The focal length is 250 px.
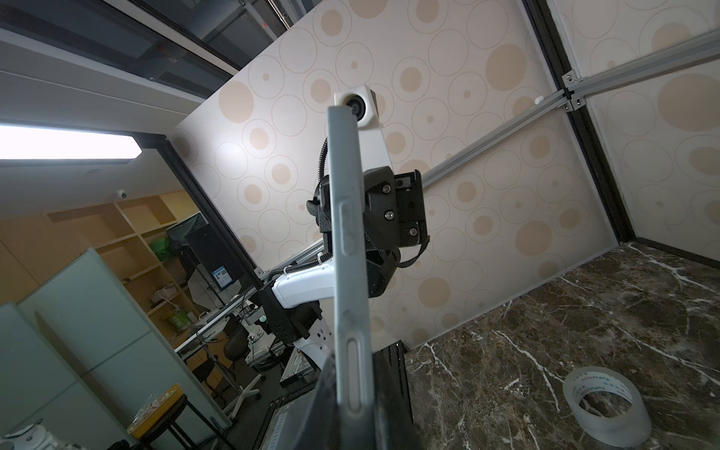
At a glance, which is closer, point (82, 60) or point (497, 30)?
point (497, 30)

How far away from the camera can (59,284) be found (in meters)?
2.116

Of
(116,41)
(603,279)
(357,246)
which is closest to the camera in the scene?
(357,246)

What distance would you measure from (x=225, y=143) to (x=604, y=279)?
108.0 centimetres

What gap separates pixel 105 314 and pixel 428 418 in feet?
9.313

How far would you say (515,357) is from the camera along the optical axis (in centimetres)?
59.2

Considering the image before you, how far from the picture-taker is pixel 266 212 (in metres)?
0.791

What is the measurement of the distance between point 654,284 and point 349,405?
2.684ft

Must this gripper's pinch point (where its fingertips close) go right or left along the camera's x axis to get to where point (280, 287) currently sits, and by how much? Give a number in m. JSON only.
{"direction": "left", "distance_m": 0.135}

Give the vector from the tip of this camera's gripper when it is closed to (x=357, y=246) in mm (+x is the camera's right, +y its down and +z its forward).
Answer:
(-1, -44, -15)

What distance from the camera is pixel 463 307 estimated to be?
32.52 inches

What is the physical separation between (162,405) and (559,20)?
2827 mm

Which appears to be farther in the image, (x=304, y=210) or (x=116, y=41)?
(x=116, y=41)

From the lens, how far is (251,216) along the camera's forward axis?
2.616 feet

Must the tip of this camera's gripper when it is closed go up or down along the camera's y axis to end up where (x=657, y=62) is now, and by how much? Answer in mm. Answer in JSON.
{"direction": "up", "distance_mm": 315}

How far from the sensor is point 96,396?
7.281 feet

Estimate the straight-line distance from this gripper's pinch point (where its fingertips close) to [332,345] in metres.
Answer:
0.456

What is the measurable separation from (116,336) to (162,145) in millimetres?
2438

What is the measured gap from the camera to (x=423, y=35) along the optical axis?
0.657 metres

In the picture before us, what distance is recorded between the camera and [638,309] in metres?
0.527

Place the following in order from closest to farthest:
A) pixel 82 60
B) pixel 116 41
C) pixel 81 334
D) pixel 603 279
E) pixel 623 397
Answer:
pixel 623 397, pixel 603 279, pixel 82 60, pixel 116 41, pixel 81 334

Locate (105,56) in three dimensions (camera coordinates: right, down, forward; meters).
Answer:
(-2.033, -1.256, 2.019)

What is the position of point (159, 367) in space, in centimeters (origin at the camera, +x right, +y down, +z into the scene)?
(-179.5, 120.6, 226.7)

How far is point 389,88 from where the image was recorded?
69.1 centimetres

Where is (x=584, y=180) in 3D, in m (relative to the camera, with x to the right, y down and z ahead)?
(0.643, -0.115, 0.716)

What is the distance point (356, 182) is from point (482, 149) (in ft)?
2.352

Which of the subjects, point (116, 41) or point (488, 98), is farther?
point (116, 41)
